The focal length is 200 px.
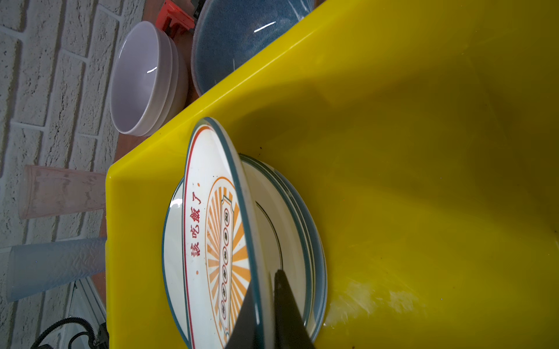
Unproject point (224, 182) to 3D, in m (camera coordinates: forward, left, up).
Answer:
(0.143, 0.032, -0.008)

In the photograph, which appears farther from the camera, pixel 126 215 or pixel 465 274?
pixel 126 215

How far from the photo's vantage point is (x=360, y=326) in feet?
0.529

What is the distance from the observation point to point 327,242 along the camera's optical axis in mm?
181

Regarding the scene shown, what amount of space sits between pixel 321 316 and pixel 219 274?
9.1 cm

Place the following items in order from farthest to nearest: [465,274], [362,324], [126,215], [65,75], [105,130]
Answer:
[105,130]
[65,75]
[126,215]
[362,324]
[465,274]

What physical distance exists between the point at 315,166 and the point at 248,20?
18.0 centimetres

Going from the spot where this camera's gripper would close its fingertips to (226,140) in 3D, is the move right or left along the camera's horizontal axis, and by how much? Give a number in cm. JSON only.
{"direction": "left", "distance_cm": 2.0}

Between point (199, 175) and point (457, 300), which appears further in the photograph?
point (199, 175)

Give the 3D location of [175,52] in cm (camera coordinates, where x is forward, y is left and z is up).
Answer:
(29.1, 13.7, 16.4)

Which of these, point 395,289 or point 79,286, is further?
point 79,286

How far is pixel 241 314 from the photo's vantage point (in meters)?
0.068

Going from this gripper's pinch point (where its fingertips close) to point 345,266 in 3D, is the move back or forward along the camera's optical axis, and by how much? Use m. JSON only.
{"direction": "forward", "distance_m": 0.077}

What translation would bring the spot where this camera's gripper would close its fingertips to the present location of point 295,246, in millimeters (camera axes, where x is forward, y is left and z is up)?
(53, -22, -3)

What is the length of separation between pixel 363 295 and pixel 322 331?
5.1cm

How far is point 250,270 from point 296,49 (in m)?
0.109

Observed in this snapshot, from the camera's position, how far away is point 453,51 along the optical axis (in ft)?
0.447

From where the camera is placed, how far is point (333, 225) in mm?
180

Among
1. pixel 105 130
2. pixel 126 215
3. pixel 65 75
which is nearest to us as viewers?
pixel 126 215

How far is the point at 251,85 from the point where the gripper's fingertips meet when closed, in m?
0.112

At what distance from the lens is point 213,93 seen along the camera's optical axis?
0.143 meters

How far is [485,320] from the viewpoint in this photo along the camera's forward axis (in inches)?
4.90

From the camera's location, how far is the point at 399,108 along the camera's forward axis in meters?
0.158

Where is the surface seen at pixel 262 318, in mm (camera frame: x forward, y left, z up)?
(61, 2, -44)

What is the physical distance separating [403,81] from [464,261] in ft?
0.422

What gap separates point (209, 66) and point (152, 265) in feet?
0.780

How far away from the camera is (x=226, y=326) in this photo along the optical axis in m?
0.149
